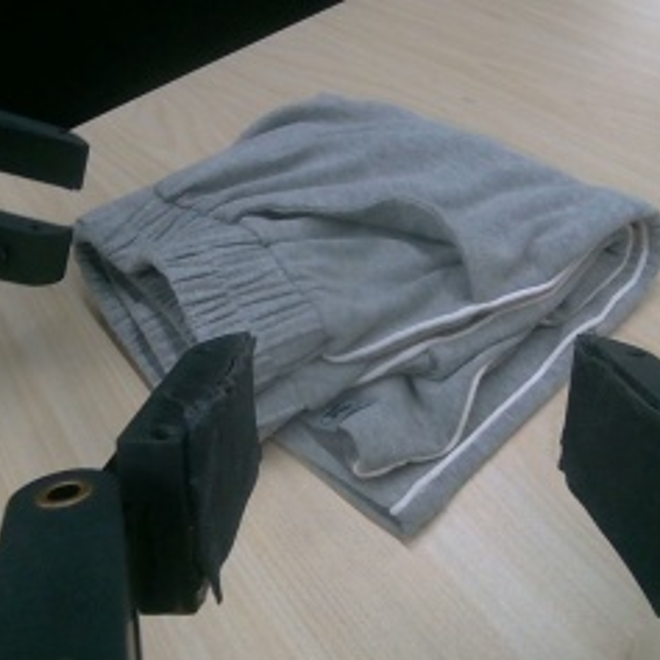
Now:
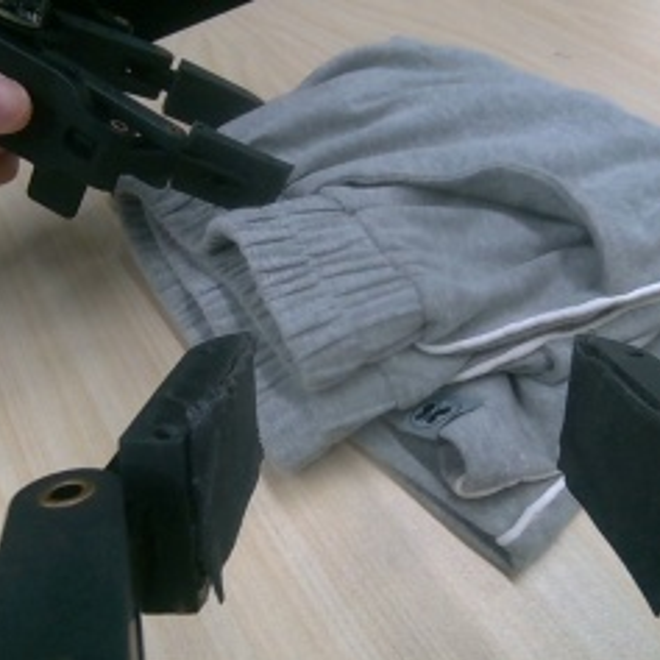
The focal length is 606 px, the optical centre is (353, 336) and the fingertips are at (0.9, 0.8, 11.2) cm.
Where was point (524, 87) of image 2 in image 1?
[423, 132]
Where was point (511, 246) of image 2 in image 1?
[402, 268]
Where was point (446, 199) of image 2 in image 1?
[351, 228]
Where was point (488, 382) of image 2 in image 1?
[385, 383]
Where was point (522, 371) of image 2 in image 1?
[414, 372]
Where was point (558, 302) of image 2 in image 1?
[438, 312]
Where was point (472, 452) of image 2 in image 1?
[362, 439]
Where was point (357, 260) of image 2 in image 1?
[270, 289]
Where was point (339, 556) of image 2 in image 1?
[264, 536]
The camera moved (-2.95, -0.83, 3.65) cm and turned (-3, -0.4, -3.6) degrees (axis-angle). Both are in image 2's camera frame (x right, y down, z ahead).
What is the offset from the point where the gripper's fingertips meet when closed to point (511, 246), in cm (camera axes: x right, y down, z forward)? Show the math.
Same point in image 1: (402, 268)
Lens distortion: small
Corrected for the turn = (402, 268) rotated by (3, 0.4, 3.6) degrees = (412, 239)
Shift in x = 412 - 511 = -99 px
Pixels from centre = 412 - 353 = 59 px
Depth = (focal length × move right - pixels from centre × move ahead) / shift = (606 × (-2.95) - 59 × 3.65) / (-99) = (-1787.7 - 215.35) / (-99) = -2003.05 / (-99) = 20.2 cm
Right of the camera = (x - centre x) × depth / focal length = (511 - 353) × 20.2 / 606 = 5.3 cm
Down from the camera = (y - centre y) × depth / focal length = (246 - 336) × 20.2 / 606 = -3.0 cm
From the fingertips = (right, down, depth) - fingertips = (5.3, -3.0, 20.2) - (0.9, 0.8, 11.2) = (4.4, -3.8, 9.0) cm
Between the fingers? no
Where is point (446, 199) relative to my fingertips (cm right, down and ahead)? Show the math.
Same point in image 1: (351, 228)
Lens distortion: small
Corrected for the turn = (351, 228) rotated by (3, 0.4, 3.6) degrees = (363, 195)
Shift in x = 363 - 446 = -83 px
Pixels from centre = 363 - 353 = 10 px
Depth = (focal length × move right - pixels from centre × move ahead) / shift = (606 × (-2.95) - 10 × 3.65) / (-83) = (-1787.7 - 36.5) / (-83) = -1824.2 / (-83) = 22.0 cm
Right of the camera = (x - centre x) × depth / focal length = (446 - 353) × 22.0 / 606 = 3.4 cm
Down from the camera = (y - centre y) × depth / focal length = (199 - 336) × 22.0 / 606 = -5.0 cm
From the fingertips = (right, down, depth) - fingertips = (3.4, -5.0, 22.0) - (0.9, 0.8, 11.2) = (2.5, -5.8, 10.8) cm
Between the fingers? no
